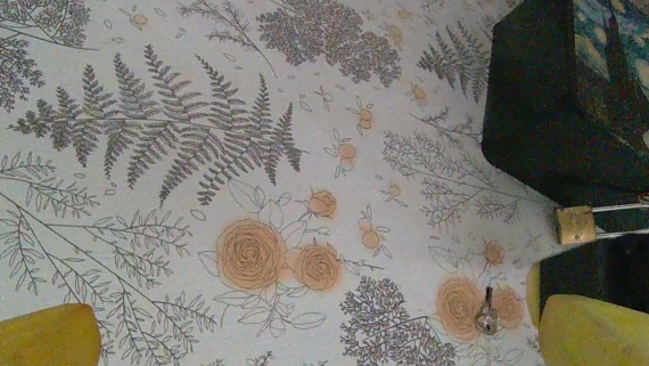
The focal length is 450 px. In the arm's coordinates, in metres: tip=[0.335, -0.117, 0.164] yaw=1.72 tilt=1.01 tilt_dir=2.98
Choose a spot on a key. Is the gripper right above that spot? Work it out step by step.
Key: pixel (487, 312)
Where the gripper would land: (183, 362)
Offset right in the image ≈ 0.199 m
Offset up in the image ≈ 0.034 m
Image right, in the arm's axes = (cos(yaw), sin(yaw)) = (cos(1.72), sin(1.72)) = (-0.149, 0.989)
Image up, in the arm's axes = (-sin(yaw), cos(yaw)) = (-0.989, -0.149)
Move = offset right × image right + offset up × image up = 0.199 × (-0.149, 0.989) + 0.034 × (-0.989, -0.149) = (-0.063, 0.192) m
Goal = tip + move = (0.335, -0.117) + (-0.063, 0.192) = (0.272, 0.075) m
Distance to move = √((-0.063)² + 0.192²) = 0.202 m
Lined up (within 0.02 m)? 0.202 ≥ 0.02, so no
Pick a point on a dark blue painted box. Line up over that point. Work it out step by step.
Dark blue painted box: pixel (563, 91)
Where the gripper would land: (183, 362)
Offset right in the image ≈ 0.219 m
Offset up in the image ≈ 0.167 m
Image right, in the arm's axes = (cos(yaw), sin(yaw)) = (cos(1.72), sin(1.72)) = (-0.149, 0.989)
Image up, in the arm's axes = (-sin(yaw), cos(yaw)) = (-0.989, -0.149)
Move = offset right × image right + offset up × image up = 0.219 × (-0.149, 0.989) + 0.167 × (-0.989, -0.149) = (-0.198, 0.192) m
Goal = tip + move = (0.335, -0.117) + (-0.198, 0.192) = (0.137, 0.075) m
Distance to move = √((-0.198)² + 0.192²) = 0.276 m
Lined up before moving (within 0.02 m)? 0.276 ≥ 0.02, so no
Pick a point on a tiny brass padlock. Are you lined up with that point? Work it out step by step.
Tiny brass padlock: pixel (575, 225)
Where the gripper would land: (183, 362)
Offset right in the image ≈ 0.286 m
Offset up in the image ≈ 0.101 m
Image right, in the arm's axes = (cos(yaw), sin(yaw)) = (cos(1.72), sin(1.72)) = (-0.149, 0.989)
Image up, in the arm's axes = (-sin(yaw), cos(yaw)) = (-0.989, -0.149)
Move = offset right × image right + offset up × image up = 0.286 × (-0.149, 0.989) + 0.101 × (-0.989, -0.149) = (-0.143, 0.268) m
Goal = tip + move = (0.335, -0.117) + (-0.143, 0.268) = (0.192, 0.151) m
Distance to move = √((-0.143)² + 0.268²) = 0.304 m
Lined up (within 0.02 m)? 0.304 ≥ 0.02, so no
